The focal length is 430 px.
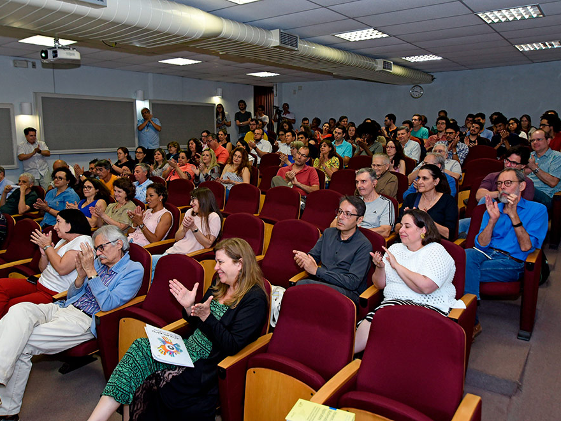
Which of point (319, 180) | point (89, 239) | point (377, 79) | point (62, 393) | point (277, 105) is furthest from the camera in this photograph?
point (277, 105)

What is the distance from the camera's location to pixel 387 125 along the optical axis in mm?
8640

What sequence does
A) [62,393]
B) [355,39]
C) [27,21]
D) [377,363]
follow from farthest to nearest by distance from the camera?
[355,39], [27,21], [62,393], [377,363]

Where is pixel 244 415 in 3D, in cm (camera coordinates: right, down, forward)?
(-18, 104, 217)

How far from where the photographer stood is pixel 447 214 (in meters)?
3.52

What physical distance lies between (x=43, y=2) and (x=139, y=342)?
3.10 metres

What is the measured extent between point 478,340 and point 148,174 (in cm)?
523

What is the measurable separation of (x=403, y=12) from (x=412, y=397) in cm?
477

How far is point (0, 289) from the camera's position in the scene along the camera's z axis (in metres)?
2.93

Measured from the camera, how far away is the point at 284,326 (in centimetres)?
226

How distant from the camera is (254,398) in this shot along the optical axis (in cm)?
211

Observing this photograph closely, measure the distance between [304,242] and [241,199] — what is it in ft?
5.61

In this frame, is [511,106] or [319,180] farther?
[511,106]

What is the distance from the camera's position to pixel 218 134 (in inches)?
337

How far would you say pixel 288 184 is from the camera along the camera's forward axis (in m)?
5.28

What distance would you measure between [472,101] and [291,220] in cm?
921

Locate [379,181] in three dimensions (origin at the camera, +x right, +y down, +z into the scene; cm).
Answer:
(103, -30, 448)

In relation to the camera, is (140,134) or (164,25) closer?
(164,25)

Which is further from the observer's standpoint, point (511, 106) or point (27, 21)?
point (511, 106)

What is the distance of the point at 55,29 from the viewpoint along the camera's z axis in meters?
4.29

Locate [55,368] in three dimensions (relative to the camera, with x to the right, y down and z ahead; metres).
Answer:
(-1.59, 1.12, 3.00)

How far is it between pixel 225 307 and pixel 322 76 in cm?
1061

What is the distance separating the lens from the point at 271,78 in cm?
1186
